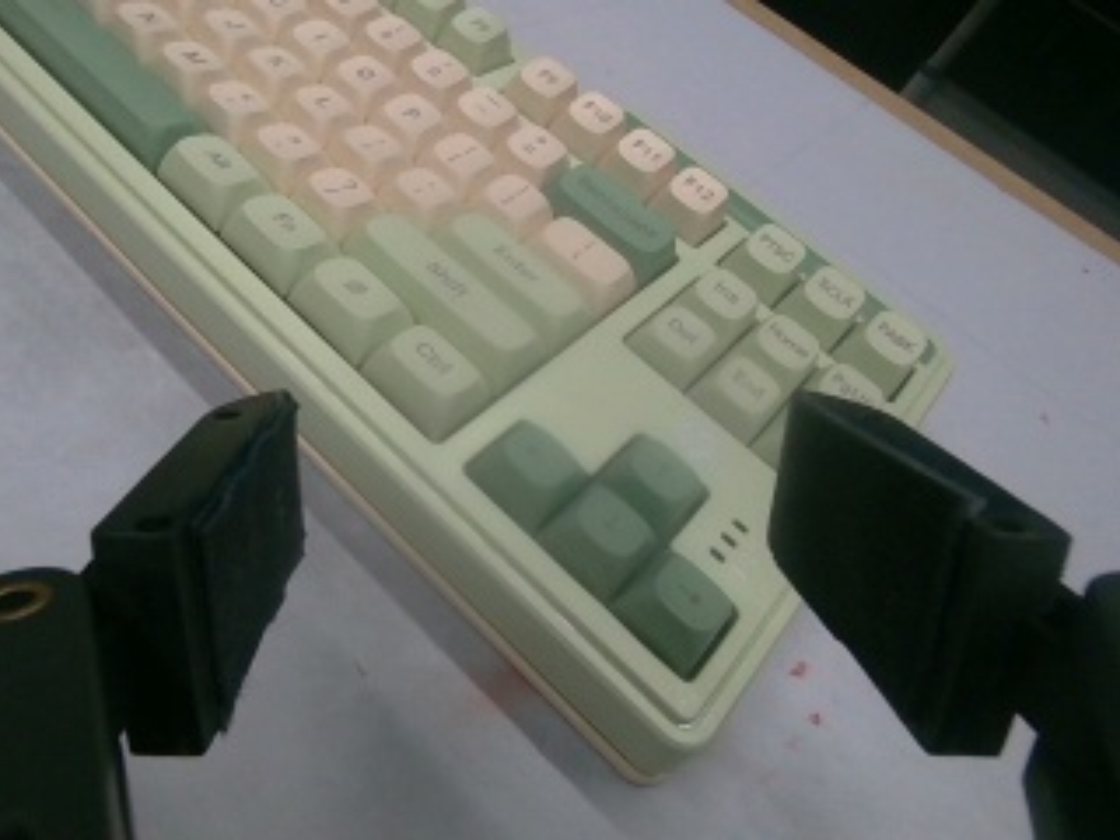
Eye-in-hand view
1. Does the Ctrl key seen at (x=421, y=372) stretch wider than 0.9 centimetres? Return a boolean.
true
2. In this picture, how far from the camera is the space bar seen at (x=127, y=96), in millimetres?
approx. 177 millimetres
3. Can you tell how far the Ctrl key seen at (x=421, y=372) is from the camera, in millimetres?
approx. 153 millimetres
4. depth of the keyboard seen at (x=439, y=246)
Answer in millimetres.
approx. 181 millimetres
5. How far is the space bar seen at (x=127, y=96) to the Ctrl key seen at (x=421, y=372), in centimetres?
approx. 10.0 centimetres
